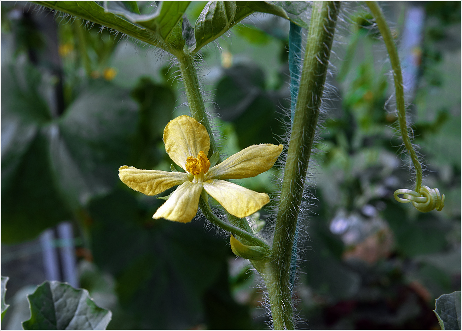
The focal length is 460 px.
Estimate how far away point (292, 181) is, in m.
0.130
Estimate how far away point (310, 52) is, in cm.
12.0
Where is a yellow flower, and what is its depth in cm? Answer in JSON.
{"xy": [200, 173], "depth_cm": 12.9}
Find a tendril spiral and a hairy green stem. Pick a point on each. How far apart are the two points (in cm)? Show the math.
Tendril spiral: at (422, 198), depth ~ 13.5 cm
Hairy green stem: at (300, 158), depth ~ 12.8 cm
Gap in the image plane ~ 3.8 cm
Depth gap = 13.5 - 12.8 = 0.7 cm
Total distance = sqrt(gap in the image plane**2 + depth gap**2) = sqrt(3.8**2 + 0.7**2) = 3.9 cm
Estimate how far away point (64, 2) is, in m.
0.123
